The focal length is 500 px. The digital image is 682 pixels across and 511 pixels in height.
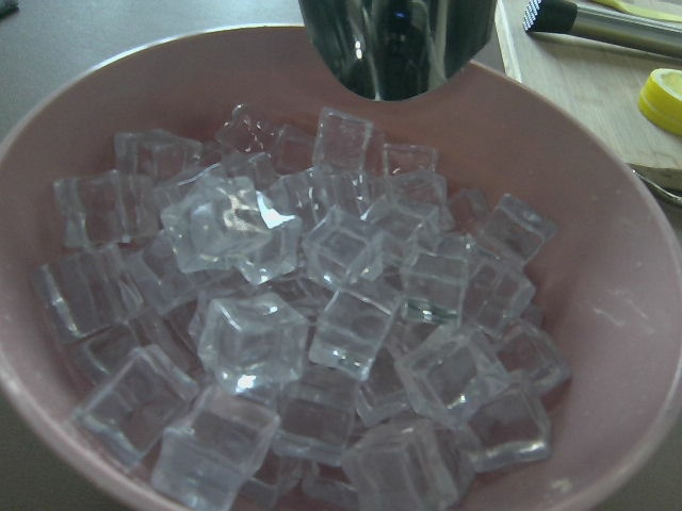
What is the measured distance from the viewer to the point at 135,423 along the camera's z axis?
0.461ft

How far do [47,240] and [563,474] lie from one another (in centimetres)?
17.6

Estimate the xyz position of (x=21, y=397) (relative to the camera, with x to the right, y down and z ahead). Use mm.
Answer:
(-73, 32, 112)

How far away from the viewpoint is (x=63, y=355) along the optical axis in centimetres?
14.8

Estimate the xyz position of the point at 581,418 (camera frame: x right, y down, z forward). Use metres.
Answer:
(0.076, 0.051, 0.158)

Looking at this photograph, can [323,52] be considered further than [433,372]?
Yes

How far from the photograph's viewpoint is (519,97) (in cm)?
21.8

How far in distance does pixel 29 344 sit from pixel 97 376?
0.023 m

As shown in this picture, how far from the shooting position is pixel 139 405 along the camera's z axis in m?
0.143

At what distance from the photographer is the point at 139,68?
0.190 m

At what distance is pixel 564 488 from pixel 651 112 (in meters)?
0.328

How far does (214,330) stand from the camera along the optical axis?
0.166 meters

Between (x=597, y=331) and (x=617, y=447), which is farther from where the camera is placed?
(x=597, y=331)

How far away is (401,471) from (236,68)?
177mm

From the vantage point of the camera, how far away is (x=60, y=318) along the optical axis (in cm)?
15.6

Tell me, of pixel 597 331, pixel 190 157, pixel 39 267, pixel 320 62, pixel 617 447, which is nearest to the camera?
pixel 617 447

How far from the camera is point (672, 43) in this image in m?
0.422

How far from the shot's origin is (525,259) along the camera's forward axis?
21.1 cm

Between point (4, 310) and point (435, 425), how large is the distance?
0.130 m

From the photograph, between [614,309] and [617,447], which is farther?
[614,309]

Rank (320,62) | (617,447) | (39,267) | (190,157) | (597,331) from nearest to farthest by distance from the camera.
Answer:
(617,447), (39,267), (597,331), (190,157), (320,62)

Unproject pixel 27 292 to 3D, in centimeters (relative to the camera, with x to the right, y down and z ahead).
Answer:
(-9.4, 1.0, 14.8)
